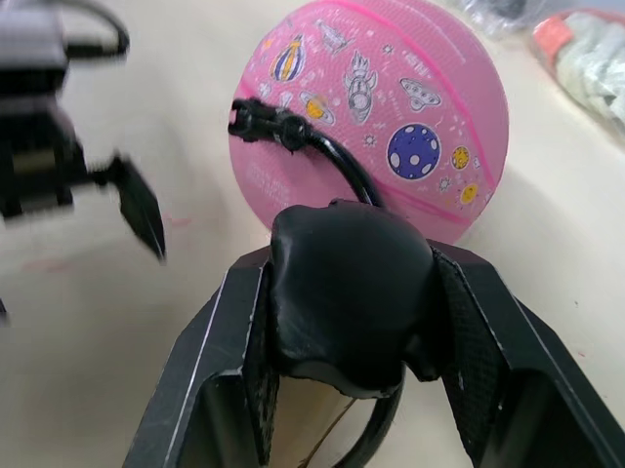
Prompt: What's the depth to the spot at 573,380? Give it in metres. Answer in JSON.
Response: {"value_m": 0.058}

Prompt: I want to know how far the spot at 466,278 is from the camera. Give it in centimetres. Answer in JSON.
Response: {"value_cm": 7.0}

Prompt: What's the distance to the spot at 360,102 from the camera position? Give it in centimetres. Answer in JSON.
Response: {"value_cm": 18.1}

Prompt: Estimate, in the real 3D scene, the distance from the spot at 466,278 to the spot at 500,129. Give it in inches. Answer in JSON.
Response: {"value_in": 7.2}

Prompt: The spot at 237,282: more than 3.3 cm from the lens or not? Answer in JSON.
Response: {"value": true}

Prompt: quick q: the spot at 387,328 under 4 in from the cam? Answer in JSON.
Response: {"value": true}

